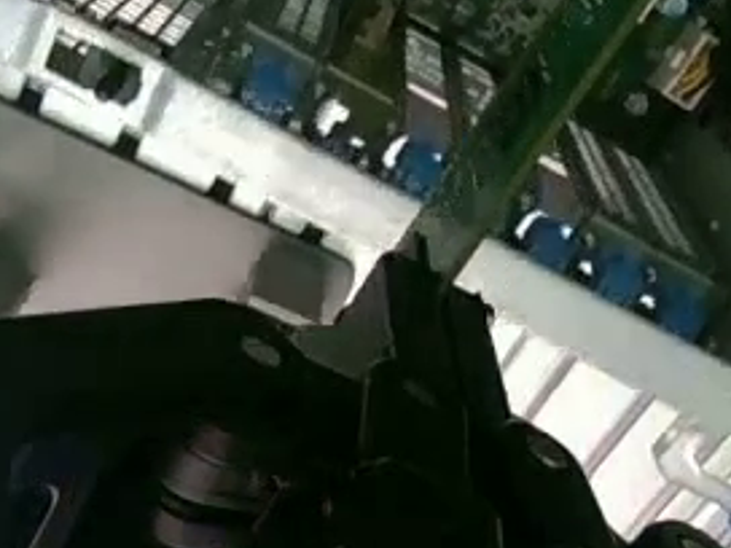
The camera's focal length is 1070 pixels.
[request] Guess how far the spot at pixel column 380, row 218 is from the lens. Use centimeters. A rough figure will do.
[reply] The spot at pixel column 380, row 218 lies at roughly 24 centimeters from the camera.
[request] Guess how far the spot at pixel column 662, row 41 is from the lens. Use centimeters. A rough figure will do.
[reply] The spot at pixel column 662, row 41 lies at roughly 37 centimeters from the camera.
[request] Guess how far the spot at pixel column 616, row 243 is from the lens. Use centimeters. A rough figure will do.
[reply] The spot at pixel column 616, row 243 lies at roughly 29 centimeters from the camera.
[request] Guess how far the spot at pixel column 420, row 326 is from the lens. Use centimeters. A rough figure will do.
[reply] The spot at pixel column 420, row 326 lies at roughly 14 centimeters from the camera.
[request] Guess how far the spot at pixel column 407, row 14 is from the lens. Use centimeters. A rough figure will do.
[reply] The spot at pixel column 407, row 14 lies at roughly 37 centimeters from the camera.
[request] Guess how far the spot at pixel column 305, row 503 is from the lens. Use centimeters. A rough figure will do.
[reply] The spot at pixel column 305, row 503 lies at roughly 12 centimeters from the camera.
